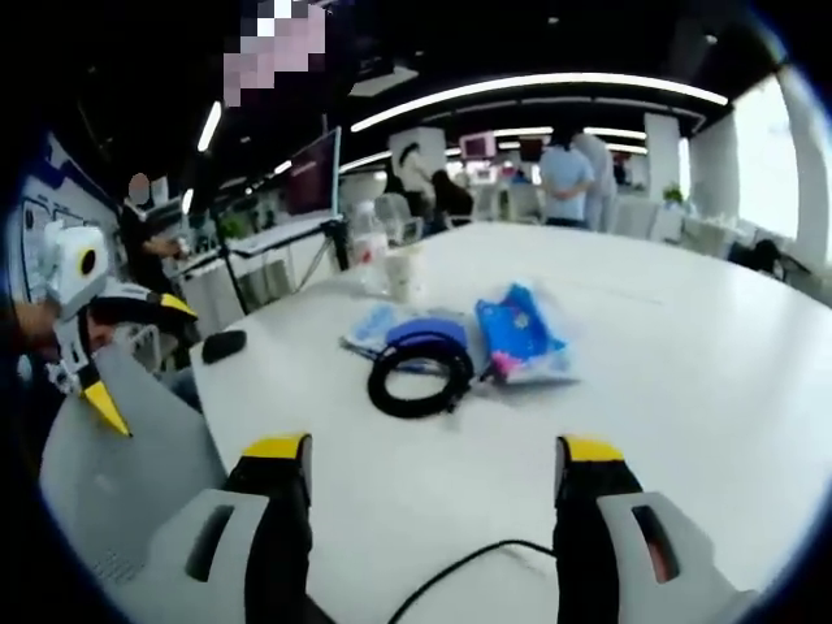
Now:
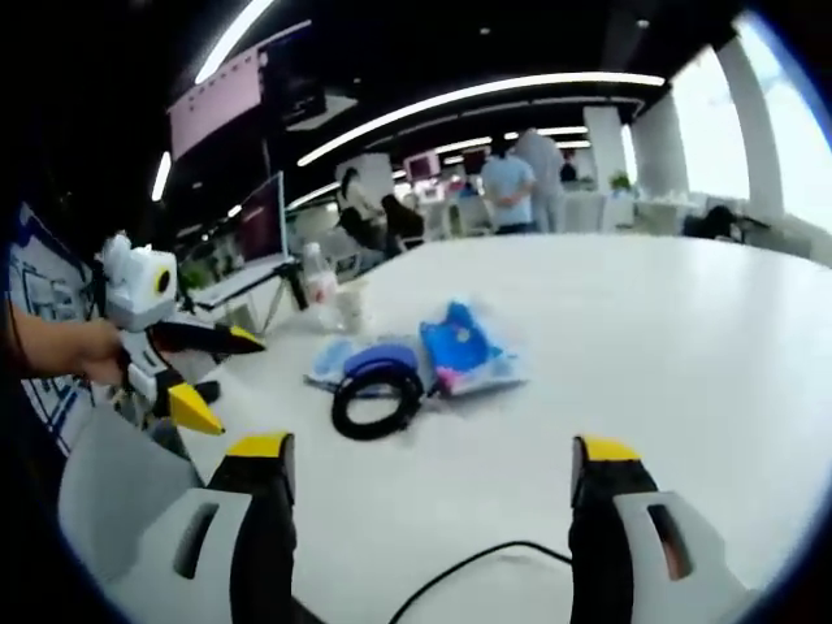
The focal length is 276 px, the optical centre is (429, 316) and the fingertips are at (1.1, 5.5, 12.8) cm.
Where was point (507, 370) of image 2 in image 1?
[567, 366]
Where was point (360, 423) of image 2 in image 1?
[399, 398]
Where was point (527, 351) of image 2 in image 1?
[582, 349]
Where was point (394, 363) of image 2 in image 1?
[444, 339]
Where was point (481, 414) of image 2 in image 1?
[531, 406]
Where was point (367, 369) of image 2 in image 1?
[413, 341]
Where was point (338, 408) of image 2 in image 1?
[376, 379]
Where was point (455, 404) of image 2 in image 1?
[506, 393]
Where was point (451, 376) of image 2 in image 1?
[507, 362]
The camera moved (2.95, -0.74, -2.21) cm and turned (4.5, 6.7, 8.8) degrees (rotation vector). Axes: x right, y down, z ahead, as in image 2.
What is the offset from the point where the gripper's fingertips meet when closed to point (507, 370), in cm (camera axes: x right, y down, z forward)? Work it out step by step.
In image 1: (567, 366)
Lens distortion: too large to triangulate
Depth ≈ 27.3 cm
Right of the camera ≈ 8.2 cm
Down from the camera ≈ 5.6 cm
Offset = (right, down, depth) - fingertips = (8.2, 5.6, 27.3) - (1.1, 5.5, 12.8) = (7.1, 0.1, 14.5) cm
Between the fingers? no
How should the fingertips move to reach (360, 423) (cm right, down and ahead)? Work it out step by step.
In image 1: (399, 398)
Lens distortion: too large to triangulate
Depth ≈ 26.6 cm
Right of the camera ≈ -7.1 cm
Down from the camera ≈ 11.1 cm
Offset = (right, down, depth) - fingertips = (-7.1, 11.1, 26.6) - (1.1, 5.5, 12.8) = (-8.2, 5.6, 13.8) cm
Between the fingers? no
